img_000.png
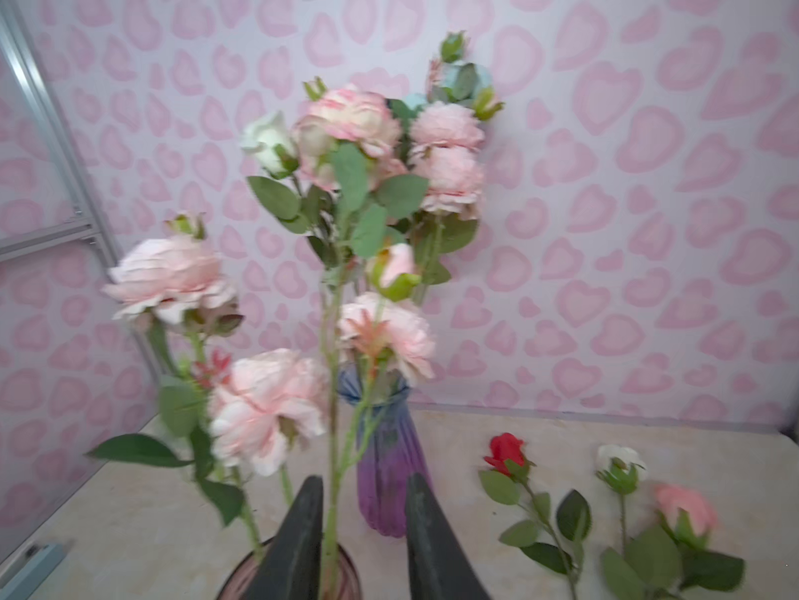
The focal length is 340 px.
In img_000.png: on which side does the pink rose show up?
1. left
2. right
1. left

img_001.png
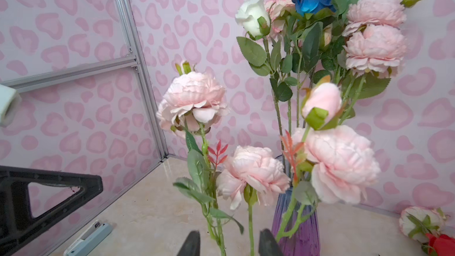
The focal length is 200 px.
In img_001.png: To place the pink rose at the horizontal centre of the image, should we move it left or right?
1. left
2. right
1. left

